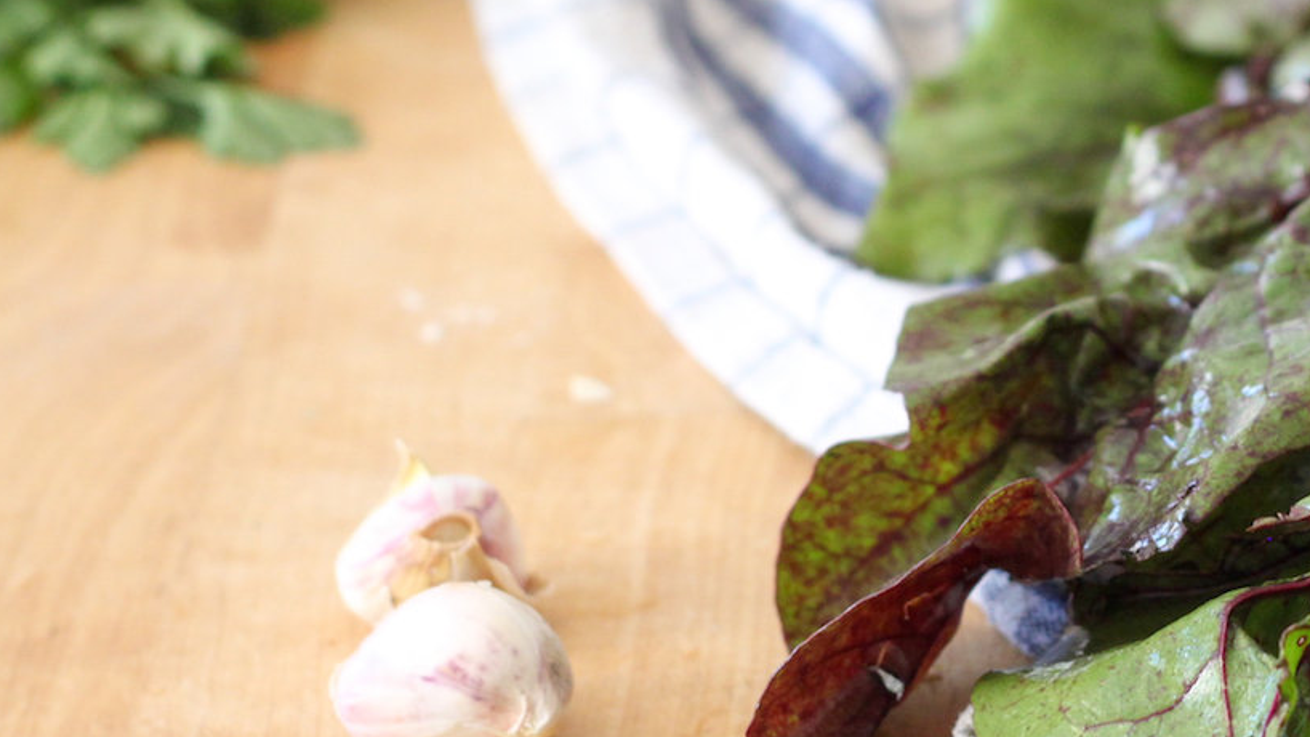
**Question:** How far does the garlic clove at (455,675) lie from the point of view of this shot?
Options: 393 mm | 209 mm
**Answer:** 393 mm

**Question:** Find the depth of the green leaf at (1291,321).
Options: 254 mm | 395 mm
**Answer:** 395 mm

